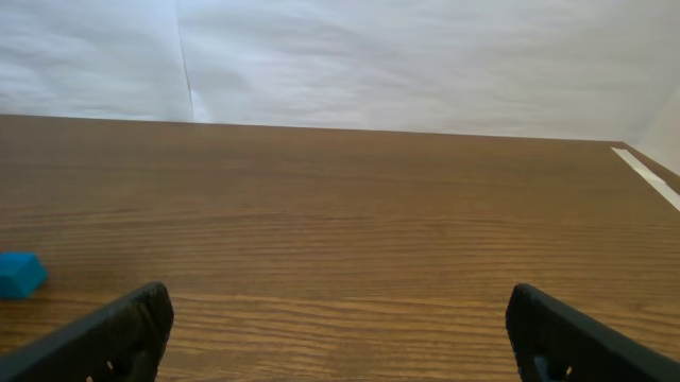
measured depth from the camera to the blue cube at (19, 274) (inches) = 11.3
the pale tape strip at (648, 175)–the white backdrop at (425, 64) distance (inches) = 15.8
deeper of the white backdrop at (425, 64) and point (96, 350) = white backdrop at (425, 64)
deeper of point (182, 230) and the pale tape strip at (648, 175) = pale tape strip at (648, 175)
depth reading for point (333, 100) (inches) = 23.8
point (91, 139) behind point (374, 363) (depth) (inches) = 11.2
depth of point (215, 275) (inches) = 13.0
